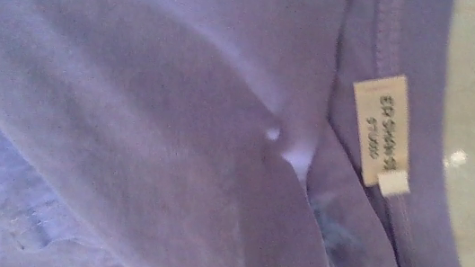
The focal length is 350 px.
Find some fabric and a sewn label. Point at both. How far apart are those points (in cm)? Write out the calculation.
Fabric: at (173, 79), depth ≈ 13.0 cm
Sewn label: at (381, 98), depth ≈ 12.0 cm
Difference across the image ≈ 7.4 cm
Depth difference = 13.0 - 12.0 = 1.0 cm
Total distance = √(difference across the image² + depth difference²) = √(7.4² + 1.0²) = 7.5 cm
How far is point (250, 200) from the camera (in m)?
0.131
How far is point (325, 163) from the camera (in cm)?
13.5
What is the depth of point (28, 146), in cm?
14.7
